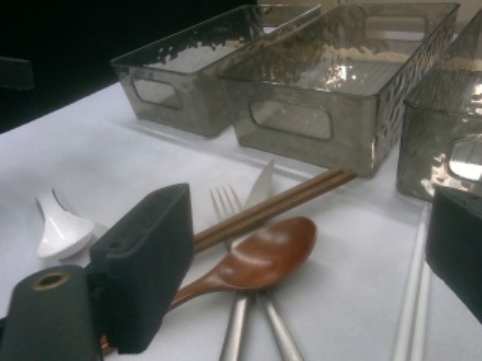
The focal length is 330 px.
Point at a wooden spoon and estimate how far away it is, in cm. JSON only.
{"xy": [274, 250], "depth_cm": 19.7}
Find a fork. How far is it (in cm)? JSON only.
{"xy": [228, 206], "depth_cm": 27.7}
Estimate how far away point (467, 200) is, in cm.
8.4
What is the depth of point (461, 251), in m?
0.082
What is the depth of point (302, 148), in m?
0.295
